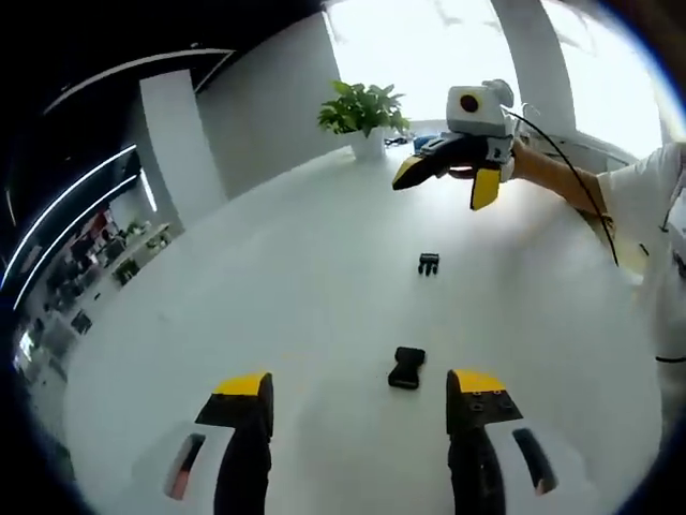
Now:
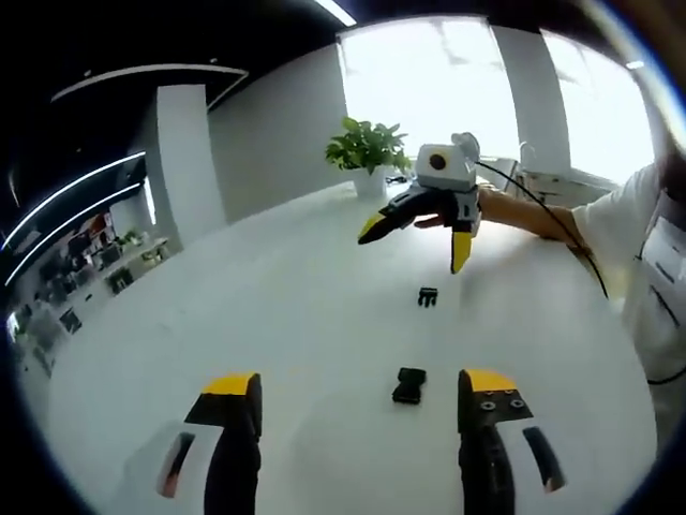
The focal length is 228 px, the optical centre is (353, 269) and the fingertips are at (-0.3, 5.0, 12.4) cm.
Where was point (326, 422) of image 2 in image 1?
[322, 409]
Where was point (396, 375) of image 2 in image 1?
[393, 354]
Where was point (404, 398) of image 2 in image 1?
[402, 382]
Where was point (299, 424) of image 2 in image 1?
[297, 413]
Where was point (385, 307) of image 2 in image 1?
[384, 278]
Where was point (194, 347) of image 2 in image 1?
[195, 337]
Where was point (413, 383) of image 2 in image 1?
[411, 364]
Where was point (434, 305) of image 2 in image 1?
[436, 273]
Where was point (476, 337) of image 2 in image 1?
[480, 312]
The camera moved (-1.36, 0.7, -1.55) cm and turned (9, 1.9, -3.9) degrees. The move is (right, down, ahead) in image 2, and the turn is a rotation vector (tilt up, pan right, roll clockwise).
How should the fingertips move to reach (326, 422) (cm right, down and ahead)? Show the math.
In image 1: (322, 409)
Lens distortion: too large to triangulate
Depth by eye ≈ 13.2 cm
Right of the camera ≈ -1.9 cm
Down from the camera ≈ 10.6 cm
Offset = (right, down, depth) − fingertips = (-1.9, 10.6, 13.2) − (-0.3, 5.0, 12.4) = (-1.6, 5.6, 0.8) cm
Between the fingers? no
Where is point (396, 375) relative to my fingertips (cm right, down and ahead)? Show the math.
In image 1: (393, 354)
Lens distortion: too large to triangulate
Depth by eye ≈ 16.1 cm
Right of the camera ≈ 3.4 cm
Down from the camera ≈ 8.2 cm
Offset = (right, down, depth) − fingertips = (3.4, 8.2, 16.1) − (-0.3, 5.0, 12.4) = (3.7, 3.2, 3.7) cm
Between the fingers? no
